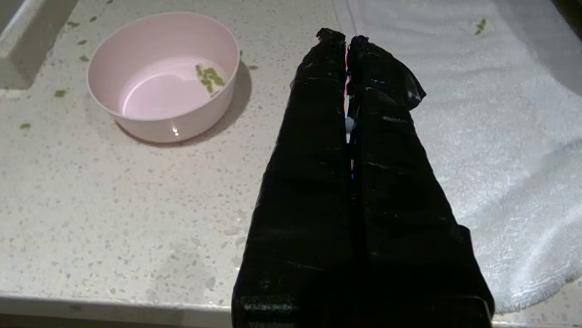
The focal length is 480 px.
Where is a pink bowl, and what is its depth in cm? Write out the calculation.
Pixel: (157, 62)
Endpoints: (118, 123), (219, 22)
Apparent size = sqrt((219 - 118)**2 + (123 - 22)**2) = 143 px
Real size ~ 11.6 cm
Depth = focal length * real size / apparent size = 480 * 11.6 / 143 = 38.9 cm
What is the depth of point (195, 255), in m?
0.318
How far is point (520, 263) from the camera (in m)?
0.299
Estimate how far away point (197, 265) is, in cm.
31.4
